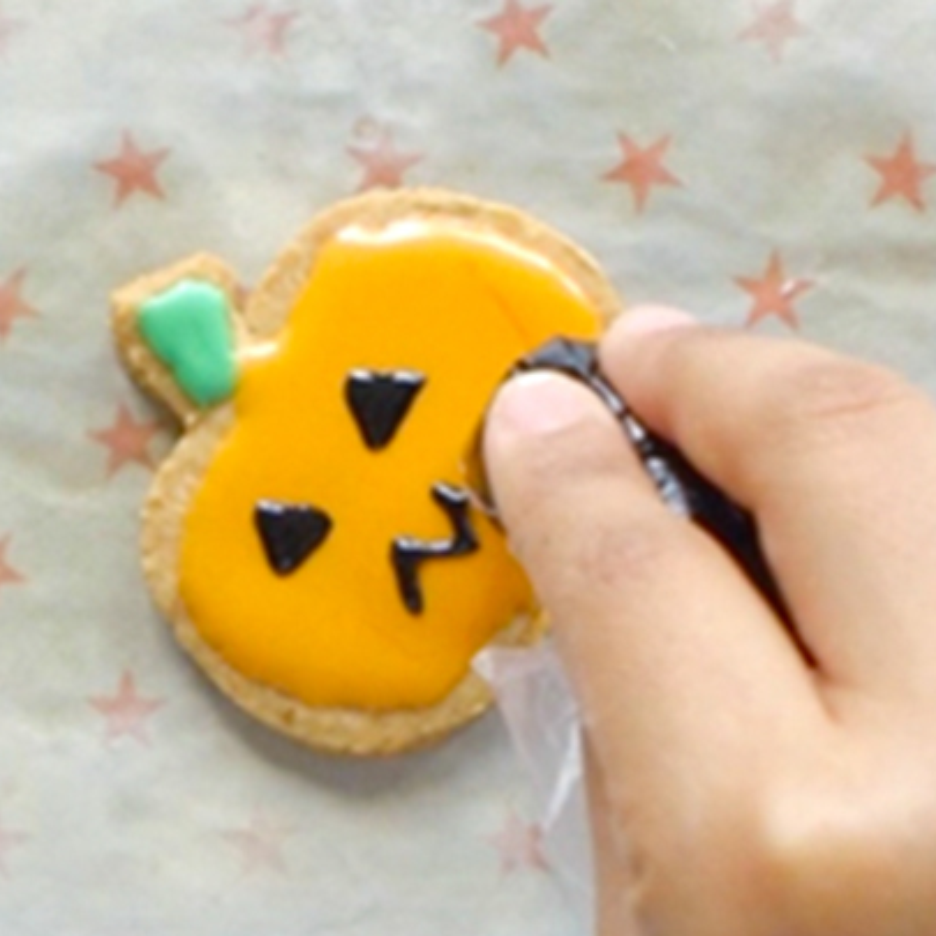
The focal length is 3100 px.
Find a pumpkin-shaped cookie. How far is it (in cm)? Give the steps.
Position in the image: (345, 458)
Edges: (294, 736), (400, 195)
Span in pixels = sqrt((400 - 294)**2 + (736 - 195)**2) = 551 px
Physical span ~ 6.5 cm
Depth = focal length * physical span / span in pixels = 3100 * 6.5 / 551 = 36.6 cm
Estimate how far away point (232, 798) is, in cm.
37.2
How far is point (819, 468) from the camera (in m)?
0.26
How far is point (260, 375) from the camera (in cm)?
36.5
